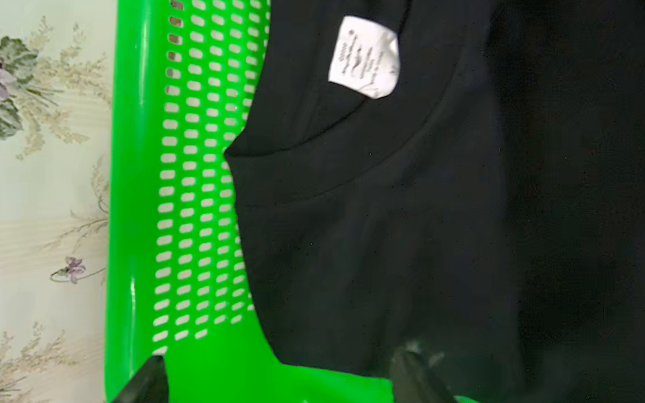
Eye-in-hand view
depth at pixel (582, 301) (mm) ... 147
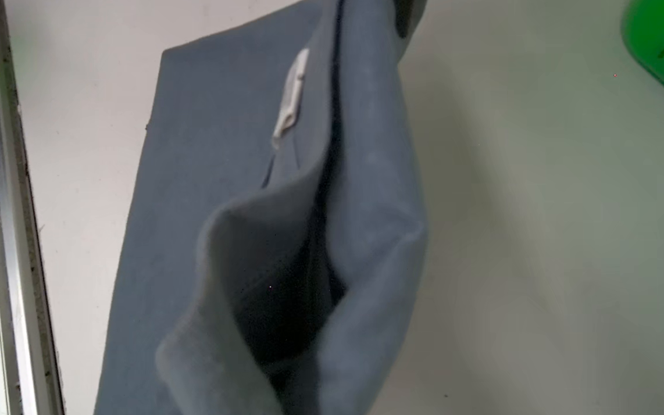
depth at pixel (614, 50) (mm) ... 283
